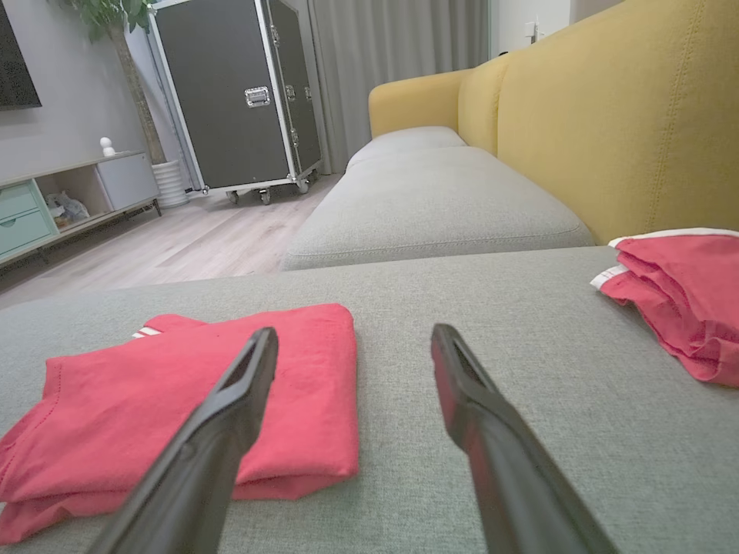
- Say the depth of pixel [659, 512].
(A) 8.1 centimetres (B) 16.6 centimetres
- (B) 16.6 centimetres
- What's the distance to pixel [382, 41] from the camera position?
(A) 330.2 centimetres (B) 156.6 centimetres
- (A) 330.2 centimetres
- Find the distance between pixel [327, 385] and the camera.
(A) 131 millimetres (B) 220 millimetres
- (B) 220 millimetres
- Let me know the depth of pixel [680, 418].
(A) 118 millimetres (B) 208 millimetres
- (B) 208 millimetres
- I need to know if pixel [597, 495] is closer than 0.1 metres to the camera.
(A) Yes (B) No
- (B) No
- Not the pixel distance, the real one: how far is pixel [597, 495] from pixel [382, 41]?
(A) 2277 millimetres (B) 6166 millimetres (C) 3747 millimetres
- (C) 3747 millimetres
